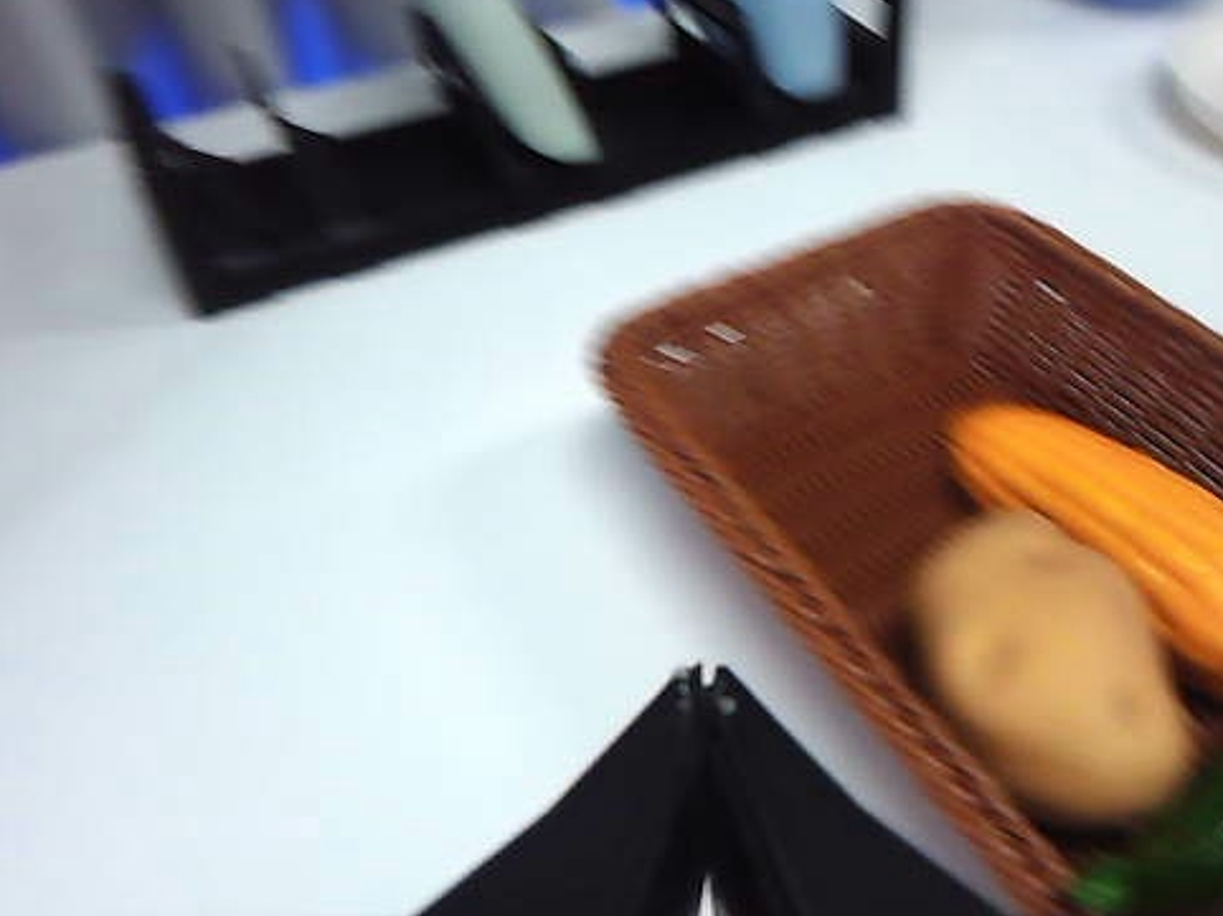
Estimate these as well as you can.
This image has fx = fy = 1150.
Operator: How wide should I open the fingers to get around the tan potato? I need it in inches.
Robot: 2.4 inches
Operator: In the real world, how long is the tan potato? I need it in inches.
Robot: 3.6 inches
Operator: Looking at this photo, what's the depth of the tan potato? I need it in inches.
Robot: 11.6 inches
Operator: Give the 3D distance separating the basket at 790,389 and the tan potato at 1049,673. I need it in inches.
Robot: 7.9 inches
